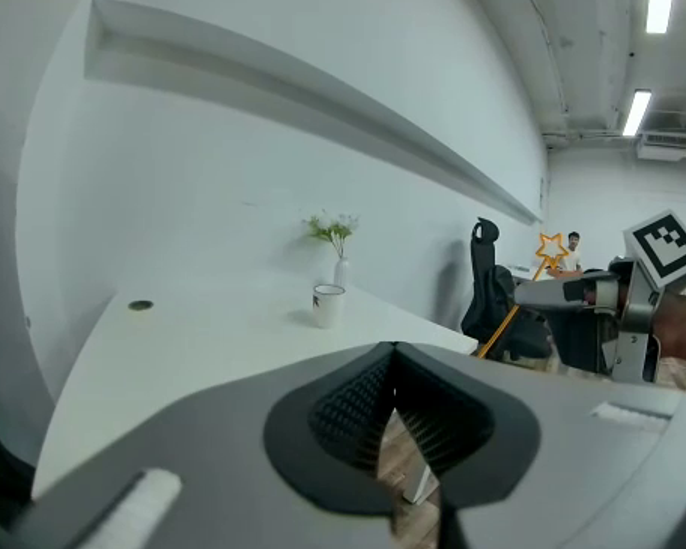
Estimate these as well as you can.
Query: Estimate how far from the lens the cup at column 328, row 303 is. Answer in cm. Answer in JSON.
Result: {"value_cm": 54.8}
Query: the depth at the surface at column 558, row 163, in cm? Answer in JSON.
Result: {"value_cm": 281.5}
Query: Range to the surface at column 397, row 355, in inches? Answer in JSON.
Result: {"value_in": 4.1}
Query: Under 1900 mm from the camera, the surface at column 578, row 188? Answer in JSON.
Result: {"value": false}
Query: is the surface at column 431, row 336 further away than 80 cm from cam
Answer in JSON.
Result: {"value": false}
